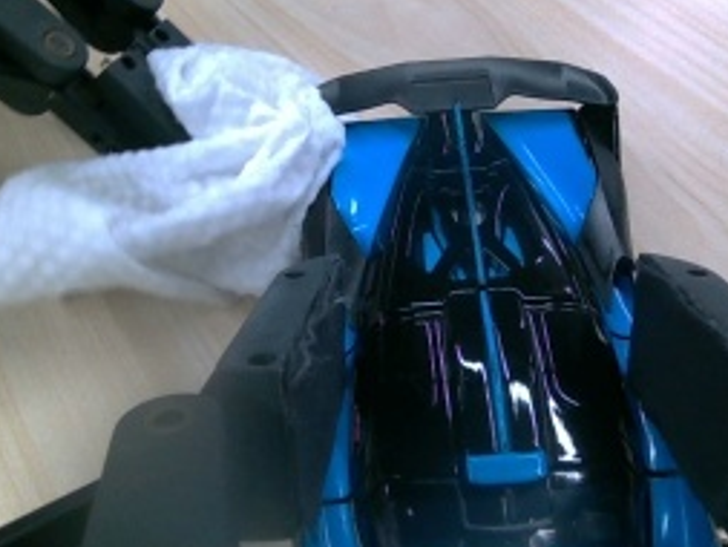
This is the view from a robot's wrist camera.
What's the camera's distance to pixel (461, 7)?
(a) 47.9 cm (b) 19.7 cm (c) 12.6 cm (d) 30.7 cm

(b)

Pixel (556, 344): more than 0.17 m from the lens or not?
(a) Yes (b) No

(b)

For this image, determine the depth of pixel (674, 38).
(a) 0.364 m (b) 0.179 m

(b)

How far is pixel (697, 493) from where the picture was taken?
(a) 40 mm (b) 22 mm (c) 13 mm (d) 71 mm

(d)

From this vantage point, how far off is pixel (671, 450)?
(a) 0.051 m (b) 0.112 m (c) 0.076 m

(c)

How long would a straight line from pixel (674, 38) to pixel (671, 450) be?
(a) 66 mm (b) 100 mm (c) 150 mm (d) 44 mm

(c)

